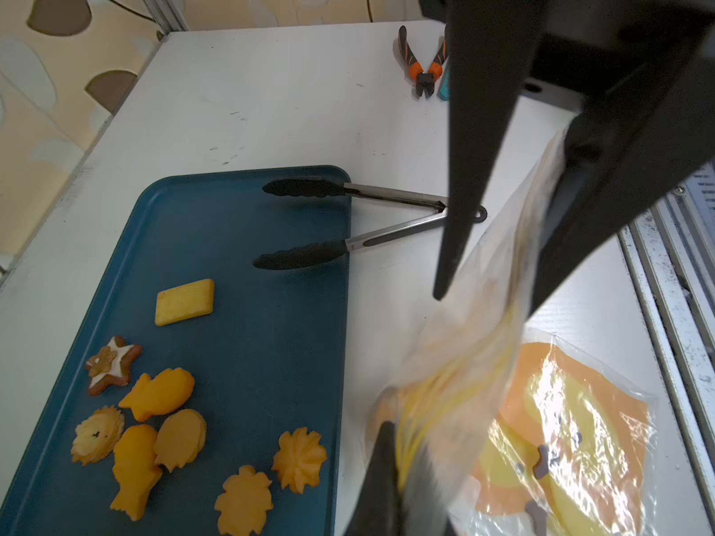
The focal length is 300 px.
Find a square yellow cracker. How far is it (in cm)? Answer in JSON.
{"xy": [183, 302], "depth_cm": 30.1}
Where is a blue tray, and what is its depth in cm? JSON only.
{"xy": [261, 352], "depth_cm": 28.4}
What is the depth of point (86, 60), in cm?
45.7
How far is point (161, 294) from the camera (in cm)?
30.7
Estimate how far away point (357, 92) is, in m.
0.451
